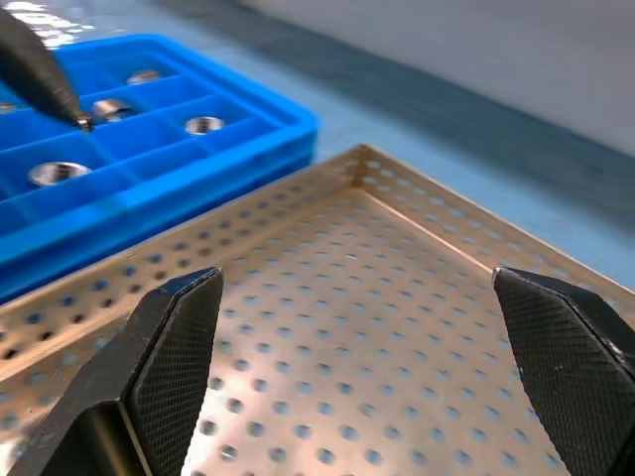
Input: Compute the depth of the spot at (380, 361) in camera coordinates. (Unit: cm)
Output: about 20.8 cm
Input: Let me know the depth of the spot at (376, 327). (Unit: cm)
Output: about 22.3 cm
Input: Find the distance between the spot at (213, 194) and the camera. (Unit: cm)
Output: about 23.1 cm
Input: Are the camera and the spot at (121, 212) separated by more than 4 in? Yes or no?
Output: yes
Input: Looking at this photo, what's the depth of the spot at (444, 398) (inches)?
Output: about 7.7 in
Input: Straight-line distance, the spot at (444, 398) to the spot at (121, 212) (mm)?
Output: about 186 mm
